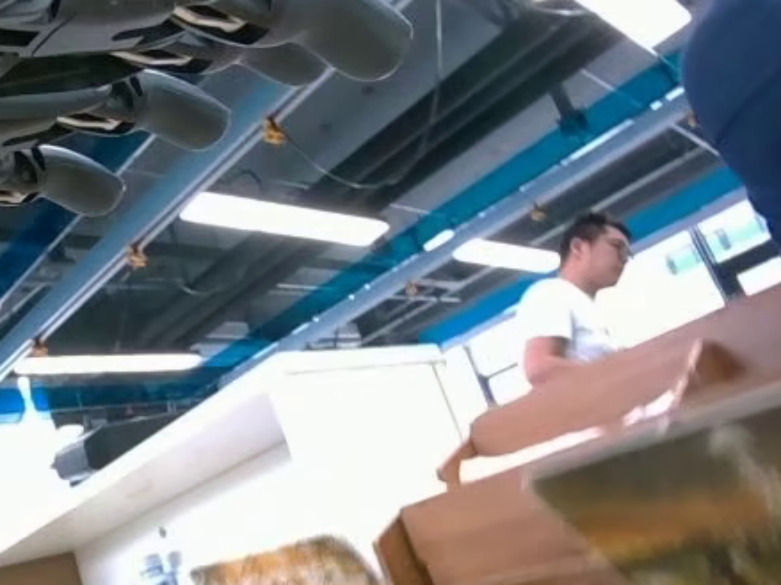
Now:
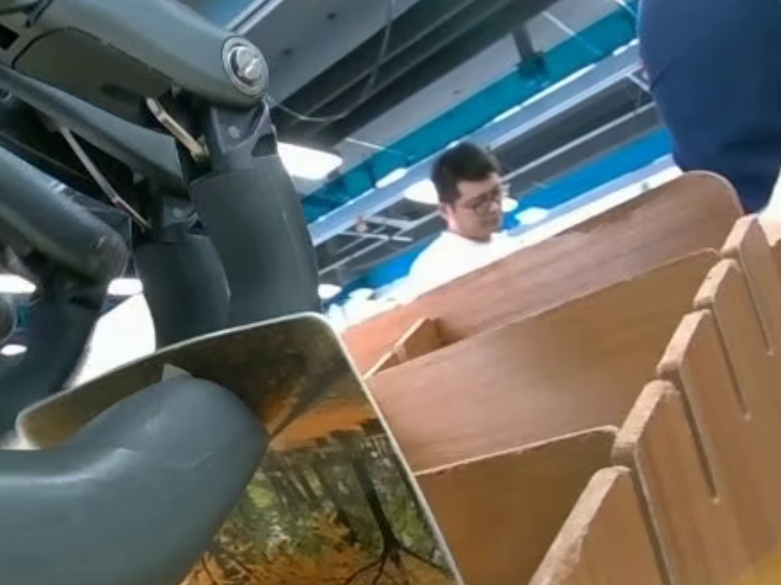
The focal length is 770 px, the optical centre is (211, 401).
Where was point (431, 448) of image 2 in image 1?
hidden
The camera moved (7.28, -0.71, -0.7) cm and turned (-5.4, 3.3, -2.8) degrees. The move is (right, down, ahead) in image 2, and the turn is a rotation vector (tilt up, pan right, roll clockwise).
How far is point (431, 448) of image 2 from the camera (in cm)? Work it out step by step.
Same point in image 1: hidden, so can't triangulate
Depth by eye ~ 21.0 cm
